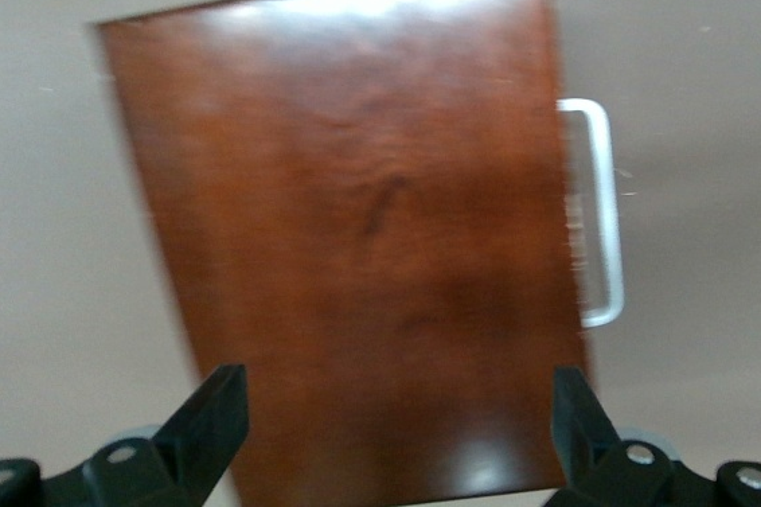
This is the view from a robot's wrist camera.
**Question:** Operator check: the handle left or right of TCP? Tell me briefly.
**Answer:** Going by the photo, right.

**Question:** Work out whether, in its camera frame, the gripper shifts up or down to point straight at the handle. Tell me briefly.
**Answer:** It's up.

